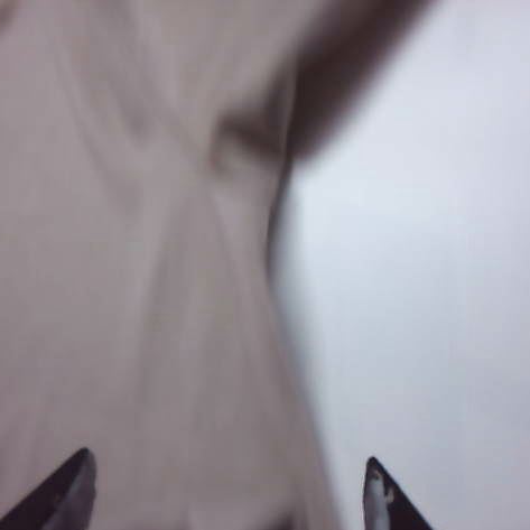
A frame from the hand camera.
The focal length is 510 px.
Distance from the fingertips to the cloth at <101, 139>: 20 cm.
